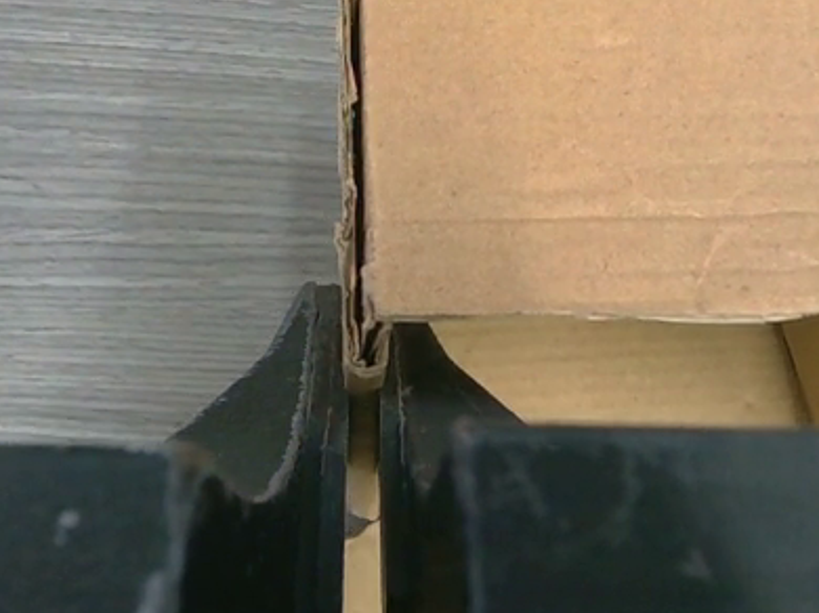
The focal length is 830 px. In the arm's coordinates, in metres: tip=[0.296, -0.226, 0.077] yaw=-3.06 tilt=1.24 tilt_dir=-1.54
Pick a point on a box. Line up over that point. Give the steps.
Box: pixel (702, 194)
Spot straight below the gripper: (361, 315)
Gap right in the image ≈ 0.033 m
Gap up in the image ≈ 0.000 m
Image right, in the arm's axes = (cos(yaw), sin(yaw)) = (cos(-3.06), sin(-3.06)) = (-0.997, -0.082)
Image up, in the arm's axes = (-sin(yaw), cos(yaw)) = (0.082, -0.997)
Move = gap right * image right + gap up * image up = 0.033 * (-0.997, -0.082) + 0.000 * (0.082, -0.997) = (-0.033, -0.003) m
Goal = tip + move = (0.296, -0.226) + (-0.033, -0.003) = (0.263, -0.229) m
Length of the move = sqrt((-0.033)^2 + (-0.003)^2) = 0.033 m
Lined up to begin with (within 0.02 m)? 0.033 >= 0.02, so no
